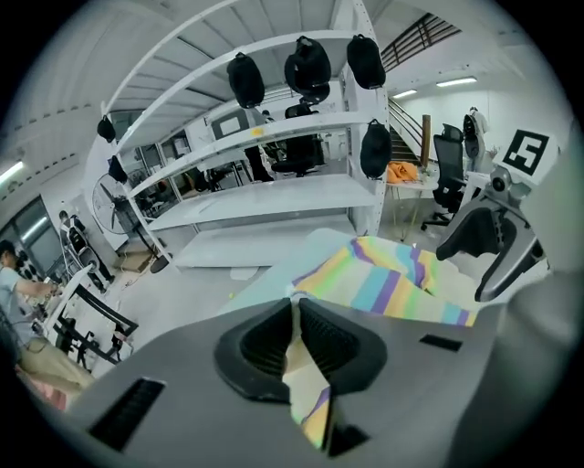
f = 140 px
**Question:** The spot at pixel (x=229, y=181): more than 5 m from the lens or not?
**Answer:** no

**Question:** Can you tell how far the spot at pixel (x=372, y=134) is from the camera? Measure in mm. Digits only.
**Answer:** 442

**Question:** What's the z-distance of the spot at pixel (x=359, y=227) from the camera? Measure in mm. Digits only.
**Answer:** 1121

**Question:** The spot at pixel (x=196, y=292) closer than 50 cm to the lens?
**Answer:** no

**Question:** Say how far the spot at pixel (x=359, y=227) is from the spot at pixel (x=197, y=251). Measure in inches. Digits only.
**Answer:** 65

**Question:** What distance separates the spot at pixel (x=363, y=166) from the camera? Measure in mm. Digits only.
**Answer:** 579

